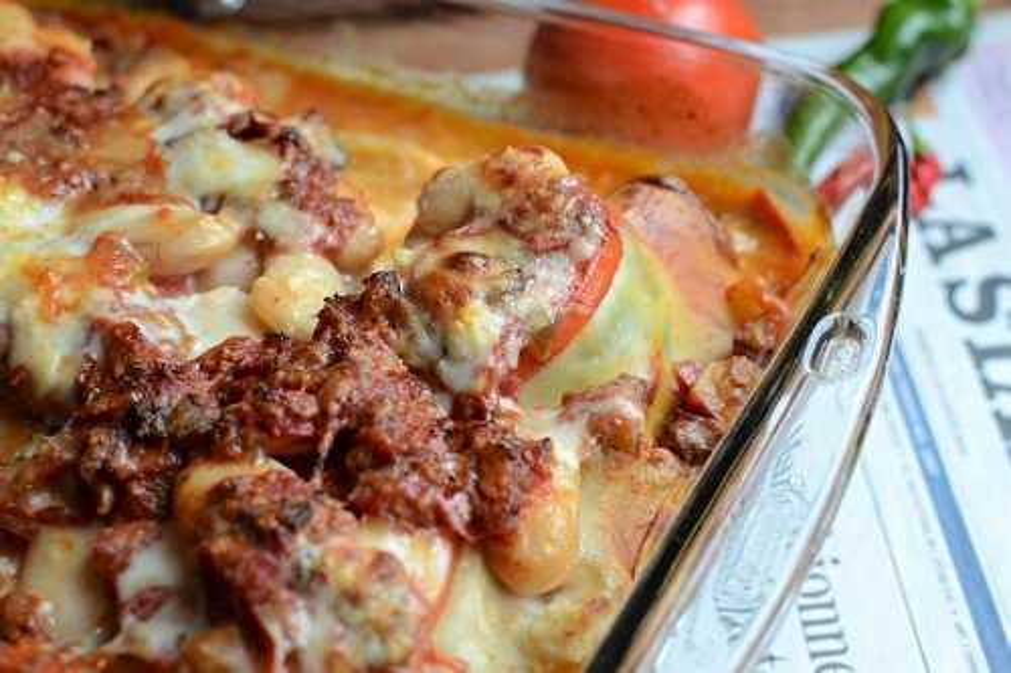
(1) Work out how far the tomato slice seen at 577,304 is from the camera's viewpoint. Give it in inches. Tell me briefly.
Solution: 20.0 in or so.
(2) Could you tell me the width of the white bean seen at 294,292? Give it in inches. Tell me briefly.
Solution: Looks like 0.7 in.
